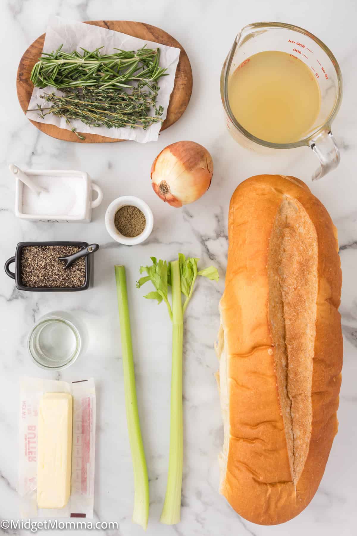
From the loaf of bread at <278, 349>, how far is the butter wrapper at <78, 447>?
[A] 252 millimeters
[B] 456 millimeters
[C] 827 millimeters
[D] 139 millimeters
A
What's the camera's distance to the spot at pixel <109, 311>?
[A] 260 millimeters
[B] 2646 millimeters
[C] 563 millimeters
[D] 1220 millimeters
C
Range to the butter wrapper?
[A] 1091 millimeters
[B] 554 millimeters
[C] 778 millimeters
B
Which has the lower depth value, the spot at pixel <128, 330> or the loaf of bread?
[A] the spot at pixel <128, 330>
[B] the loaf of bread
B
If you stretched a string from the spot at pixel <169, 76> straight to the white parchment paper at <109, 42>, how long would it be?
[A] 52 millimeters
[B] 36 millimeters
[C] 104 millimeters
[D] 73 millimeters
D
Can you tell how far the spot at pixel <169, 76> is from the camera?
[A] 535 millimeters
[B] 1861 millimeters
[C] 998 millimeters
A
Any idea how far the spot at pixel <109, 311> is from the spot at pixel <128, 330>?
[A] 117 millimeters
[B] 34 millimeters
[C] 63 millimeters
B
